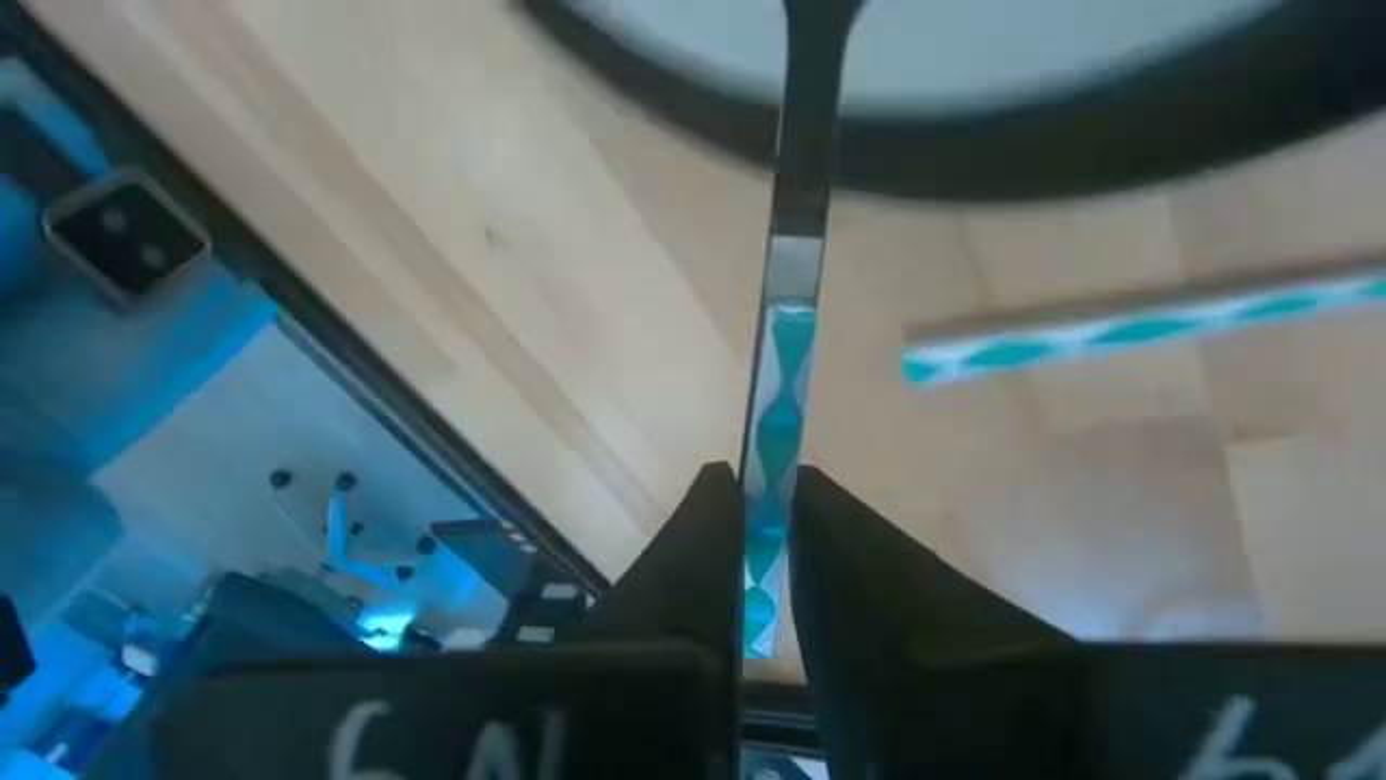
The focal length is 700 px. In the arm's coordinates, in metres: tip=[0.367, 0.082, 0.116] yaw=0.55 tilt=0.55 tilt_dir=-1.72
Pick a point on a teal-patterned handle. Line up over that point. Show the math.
Teal-patterned handle: pixel (1012, 345)
Where the gripper would land: (891, 182)
Offset right in the image ≈ 0.046 m
Offset up in the image ≈ -0.054 m
Image right, in the arm's axes = (cos(yaw), sin(yaw)) = (cos(0.55), sin(0.55)) = (0.853, 0.523)
Image up, in the arm's axes = (-sin(yaw), cos(yaw)) = (-0.523, 0.853)
Move = offset right * image right + offset up * image up = 0.046 * (0.853, 0.523) + (-0.054) * (-0.523, 0.853) = (0.067, -0.022) m
Target = tip + move = (0.367, 0.082) + (0.067, -0.022) = (0.434, 0.060) m
Length of the move = sqrt(0.067^2 + (-0.022)^2) = 0.071 m
Lined up before the move (within 0.02 m)? 0.071 >= 0.02, so no
